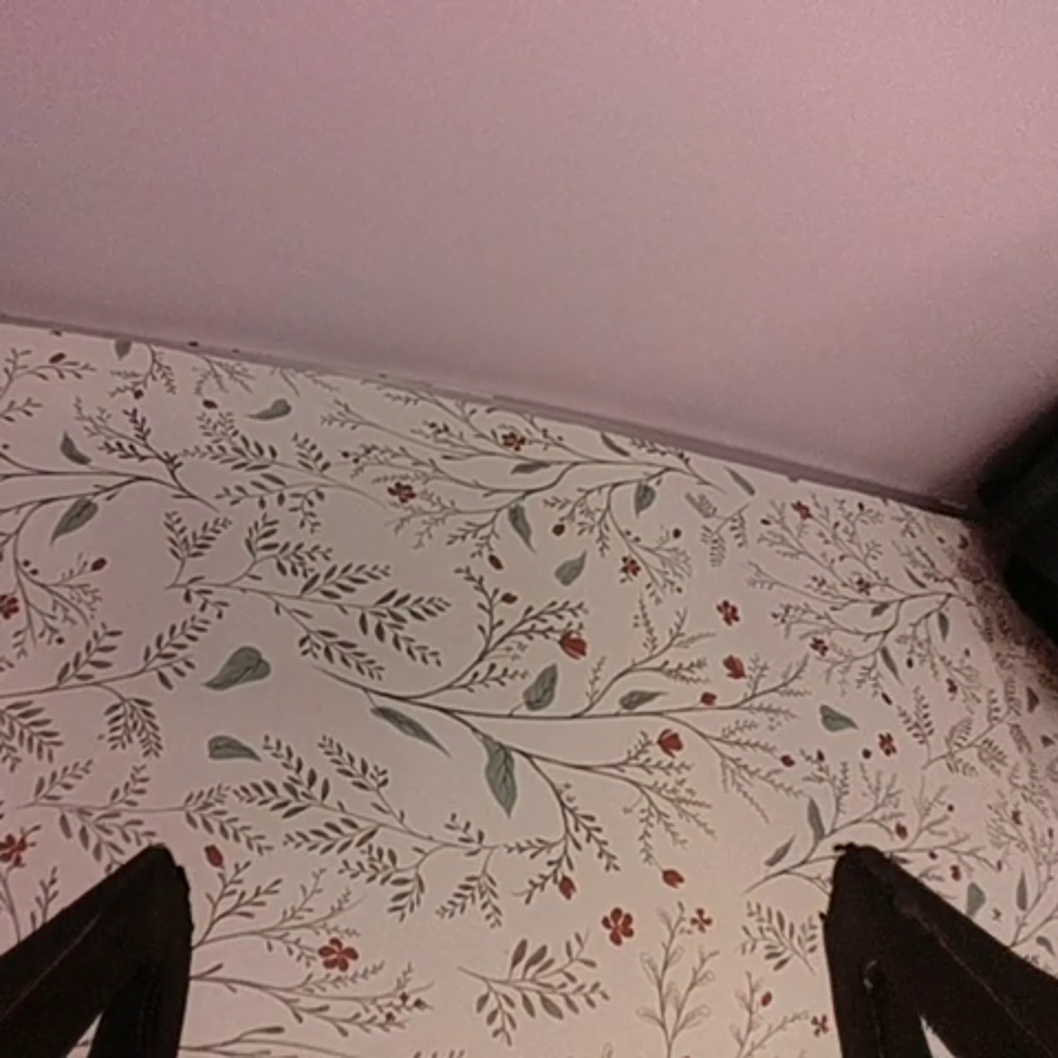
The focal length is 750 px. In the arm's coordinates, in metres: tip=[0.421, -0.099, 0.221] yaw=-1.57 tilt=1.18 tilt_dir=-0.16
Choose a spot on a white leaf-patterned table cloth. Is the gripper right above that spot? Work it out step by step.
White leaf-patterned table cloth: at (501, 715)
Going straight down, the gripper lands at: (311, 987)
Offset right in the image ≈ 0.079 m
Offset up in the image ≈ 0.137 m
Image right, in the arm's axes = (cos(yaw), sin(yaw)) = (cos(-1.57), sin(-1.57)) = (0.001, -1.000)
Image up, in the arm's axes = (-sin(yaw), cos(yaw)) = (1.000, 0.001)
Move = offset right * image right + offset up * image up = 0.079 * (0.001, -1.000) + 0.137 * (1.000, 0.001) = (0.137, -0.079) m
Target = tip + move = (0.421, -0.099) + (0.137, -0.079) = (0.558, -0.178) m
Length of the move = sqrt(0.137^2 + (-0.079)^2) = 0.158 m
Lined up (within 0.02 m)? 0.158 >= 0.02, so no
